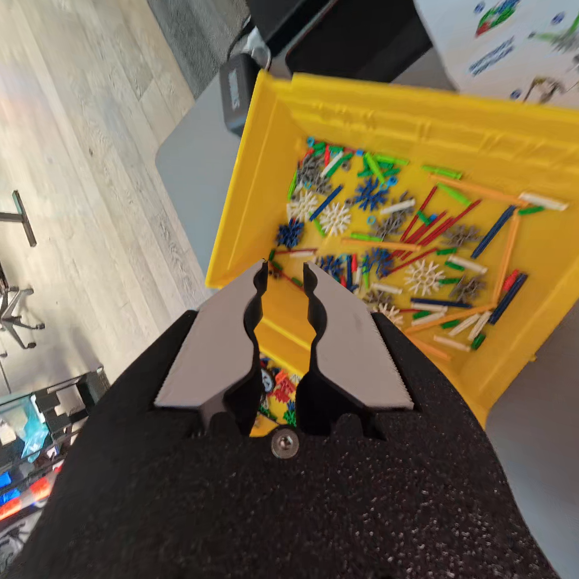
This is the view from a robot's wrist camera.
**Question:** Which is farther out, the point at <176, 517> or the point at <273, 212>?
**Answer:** The point at <273, 212>

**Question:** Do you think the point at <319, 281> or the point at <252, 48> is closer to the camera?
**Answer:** The point at <319, 281>

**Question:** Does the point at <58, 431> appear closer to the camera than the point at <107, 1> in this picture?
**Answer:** No

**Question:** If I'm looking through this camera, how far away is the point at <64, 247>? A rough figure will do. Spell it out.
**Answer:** Two hundred two centimetres

